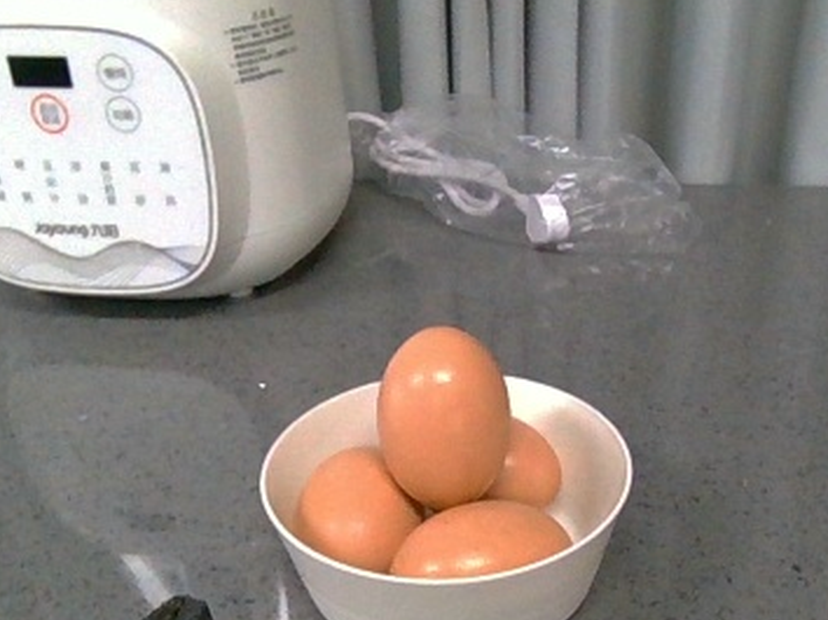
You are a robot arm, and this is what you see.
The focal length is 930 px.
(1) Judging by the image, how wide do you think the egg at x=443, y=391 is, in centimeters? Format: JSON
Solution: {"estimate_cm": 4.1}
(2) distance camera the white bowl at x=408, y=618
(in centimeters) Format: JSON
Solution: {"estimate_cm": 27.2}
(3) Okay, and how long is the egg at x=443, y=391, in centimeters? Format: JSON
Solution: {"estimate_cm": 5.9}
